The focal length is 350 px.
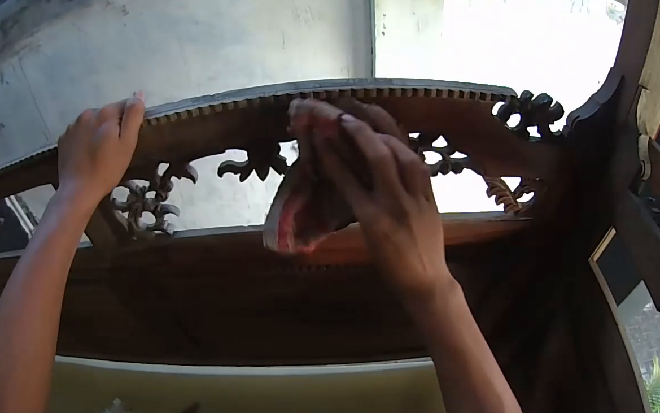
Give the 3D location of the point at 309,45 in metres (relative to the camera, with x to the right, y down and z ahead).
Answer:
(-0.080, -0.721, 1.425)

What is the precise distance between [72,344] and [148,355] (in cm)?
27.9

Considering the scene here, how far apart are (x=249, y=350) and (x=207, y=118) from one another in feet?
1.77

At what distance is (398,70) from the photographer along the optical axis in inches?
53.06

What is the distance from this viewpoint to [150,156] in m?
0.35

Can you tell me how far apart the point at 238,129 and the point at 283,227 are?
11.7 centimetres

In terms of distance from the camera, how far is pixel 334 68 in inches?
58.09

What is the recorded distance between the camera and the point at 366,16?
4.294 ft

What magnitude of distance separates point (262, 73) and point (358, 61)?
0.43 meters

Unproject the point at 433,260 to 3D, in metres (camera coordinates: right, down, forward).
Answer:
(0.095, 0.048, 0.306)

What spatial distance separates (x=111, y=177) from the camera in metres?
0.28

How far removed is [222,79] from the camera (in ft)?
4.96

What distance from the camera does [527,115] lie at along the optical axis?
0.34m

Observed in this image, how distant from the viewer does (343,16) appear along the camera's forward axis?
52.27 inches

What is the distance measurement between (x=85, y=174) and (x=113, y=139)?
0.04 m

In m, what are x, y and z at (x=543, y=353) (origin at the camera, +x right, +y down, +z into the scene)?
(0.364, 0.226, 0.462)

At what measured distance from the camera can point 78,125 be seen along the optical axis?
27.8 centimetres

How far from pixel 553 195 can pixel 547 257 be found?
0.12m
